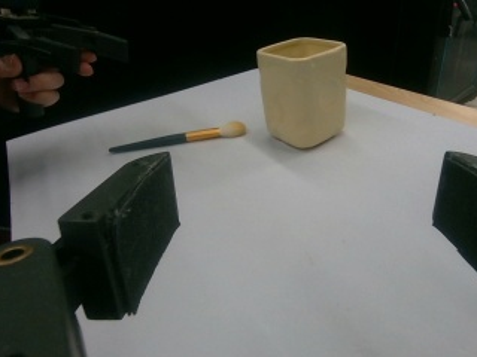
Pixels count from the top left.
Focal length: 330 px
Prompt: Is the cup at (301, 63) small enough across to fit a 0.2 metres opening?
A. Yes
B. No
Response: A

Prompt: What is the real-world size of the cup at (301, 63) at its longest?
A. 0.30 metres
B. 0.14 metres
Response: B

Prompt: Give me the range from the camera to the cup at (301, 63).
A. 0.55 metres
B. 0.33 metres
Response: B

